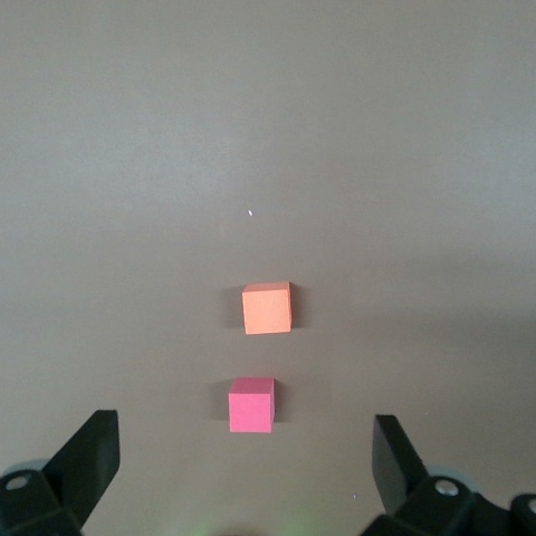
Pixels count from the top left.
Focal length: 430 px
Set the gripper width for the pink block at [251, 395]: how wide is it? Use cm. No need to be exact. Write numbers in words.
six centimetres
is the orange block at [266, 300] thinner than 2.8 centimetres across
Yes or no?
no
What's the range from the camera to the pink block at [251, 395]? Use cm. No need to be exact. Write numbers in words.
sixty-two centimetres
Checking: how far is the orange block at [266, 300] from my camera right now? Use cm. No need to be exact. Write numbers in words.
fifty-nine centimetres
